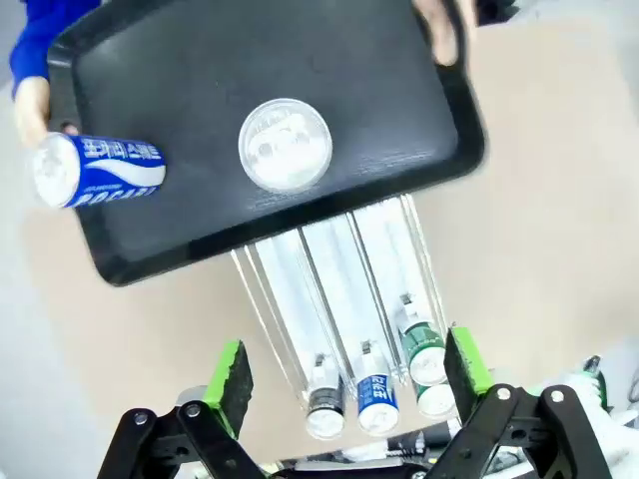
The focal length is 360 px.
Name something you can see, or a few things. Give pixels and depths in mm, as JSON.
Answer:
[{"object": "Pocari Sweat can", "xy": [94, 169], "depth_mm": 229}]

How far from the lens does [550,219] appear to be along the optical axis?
0.480m

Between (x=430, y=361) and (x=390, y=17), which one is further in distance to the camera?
(x=430, y=361)

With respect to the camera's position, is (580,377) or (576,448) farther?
(580,377)

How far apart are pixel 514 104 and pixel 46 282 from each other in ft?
2.876

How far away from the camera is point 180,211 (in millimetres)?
343

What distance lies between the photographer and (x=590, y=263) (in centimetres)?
48.7

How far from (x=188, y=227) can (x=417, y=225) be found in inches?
12.14

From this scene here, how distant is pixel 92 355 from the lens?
582mm

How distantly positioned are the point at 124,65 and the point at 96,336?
1.622 feet

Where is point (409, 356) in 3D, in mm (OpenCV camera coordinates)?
(105, 130, 395)

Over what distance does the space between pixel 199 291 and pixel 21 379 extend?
802 millimetres

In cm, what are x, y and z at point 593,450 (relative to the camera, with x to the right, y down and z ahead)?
(7.2, 5.5, 6.3)

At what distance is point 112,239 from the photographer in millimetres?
354

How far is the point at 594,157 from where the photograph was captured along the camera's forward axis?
0.455 meters

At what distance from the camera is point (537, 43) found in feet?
1.407

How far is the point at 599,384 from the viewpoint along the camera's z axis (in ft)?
2.078

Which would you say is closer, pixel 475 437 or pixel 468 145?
pixel 475 437
